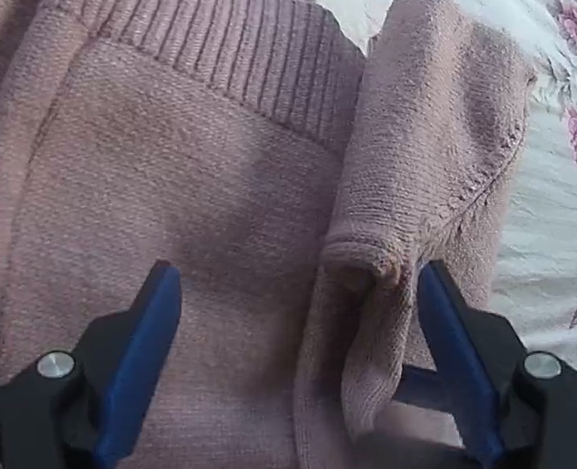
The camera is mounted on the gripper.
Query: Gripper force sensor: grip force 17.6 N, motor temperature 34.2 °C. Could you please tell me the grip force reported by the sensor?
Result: The reported grip force is 17.6 N.
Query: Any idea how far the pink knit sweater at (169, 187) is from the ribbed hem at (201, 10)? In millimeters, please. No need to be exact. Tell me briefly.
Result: About 79 mm.
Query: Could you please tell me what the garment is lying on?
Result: The garment is lying on a pale fabric with pink floral patches.
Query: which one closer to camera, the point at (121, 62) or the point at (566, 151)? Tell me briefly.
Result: The point at (121, 62) is closest.
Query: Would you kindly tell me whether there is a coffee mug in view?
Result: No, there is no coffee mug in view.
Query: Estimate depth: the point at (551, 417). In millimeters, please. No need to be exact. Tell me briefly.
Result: Its depth is about 71 mm.
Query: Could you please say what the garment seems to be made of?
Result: Knitted yarn
